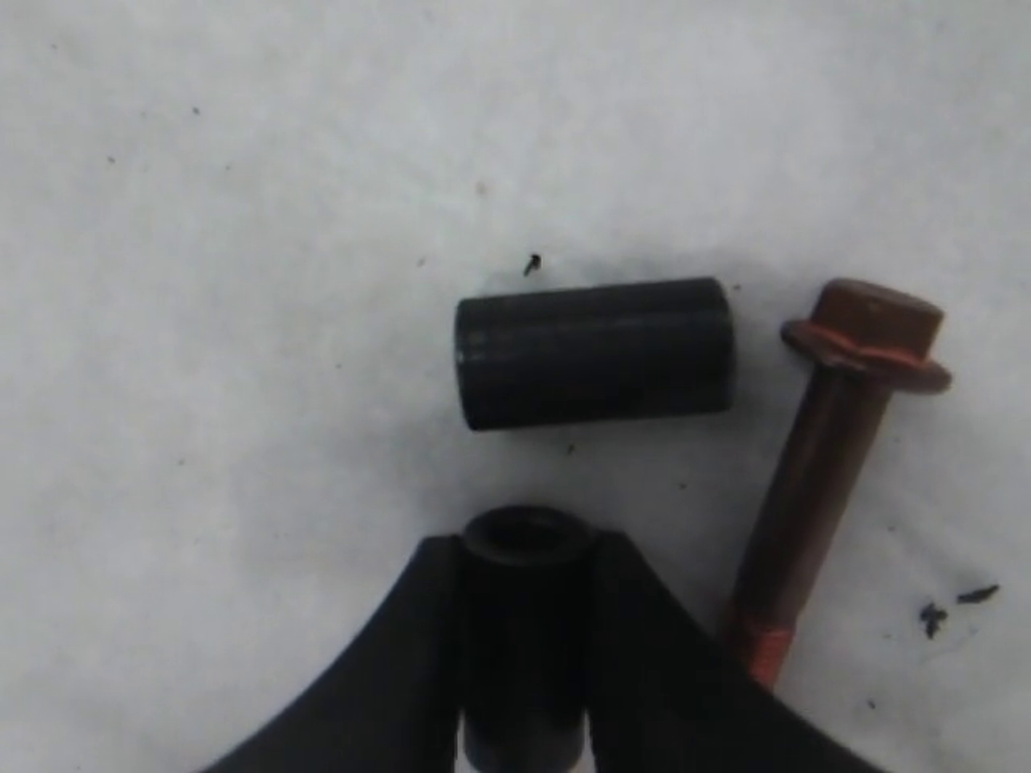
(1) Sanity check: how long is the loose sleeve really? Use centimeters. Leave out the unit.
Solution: 3.5
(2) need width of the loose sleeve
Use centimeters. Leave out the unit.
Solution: 1.7
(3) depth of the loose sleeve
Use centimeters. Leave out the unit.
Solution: 9.9
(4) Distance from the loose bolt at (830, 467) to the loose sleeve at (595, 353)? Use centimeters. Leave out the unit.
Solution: 3.5
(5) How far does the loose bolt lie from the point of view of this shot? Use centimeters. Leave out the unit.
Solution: 10.4
